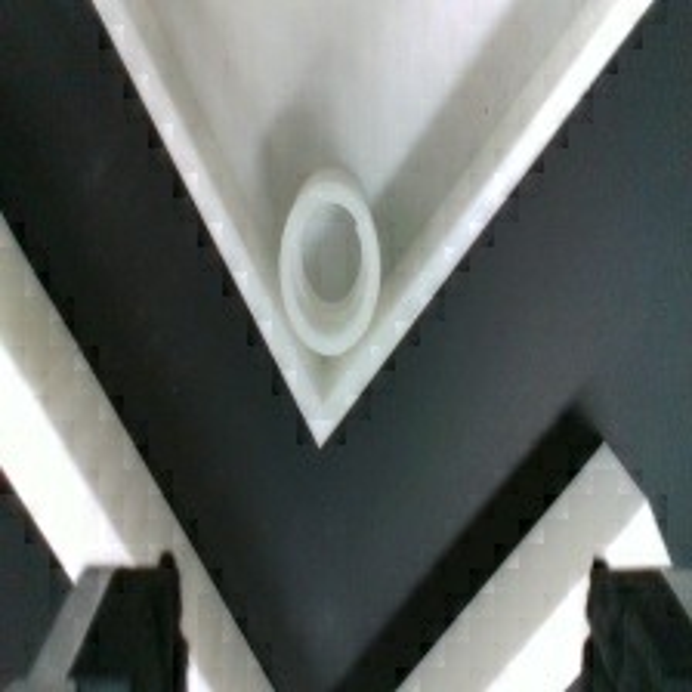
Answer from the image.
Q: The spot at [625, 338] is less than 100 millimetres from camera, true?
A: no
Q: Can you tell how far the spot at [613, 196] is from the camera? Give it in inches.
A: 7.3 inches.
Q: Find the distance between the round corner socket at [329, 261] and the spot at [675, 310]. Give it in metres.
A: Roughly 0.138 metres in a straight line.
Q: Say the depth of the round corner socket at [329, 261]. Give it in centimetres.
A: Approximately 18.4 centimetres.
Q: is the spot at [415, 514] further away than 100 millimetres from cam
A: yes
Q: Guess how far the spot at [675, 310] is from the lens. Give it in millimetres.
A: 195 millimetres, roughly.
